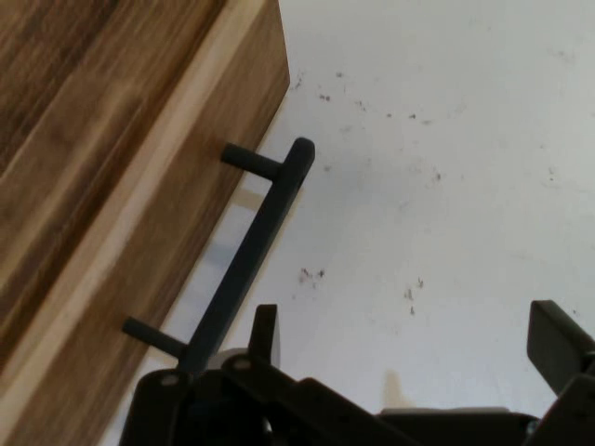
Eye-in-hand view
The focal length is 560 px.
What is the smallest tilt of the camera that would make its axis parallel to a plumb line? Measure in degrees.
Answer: 23°
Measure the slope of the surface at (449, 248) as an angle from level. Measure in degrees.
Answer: 0°
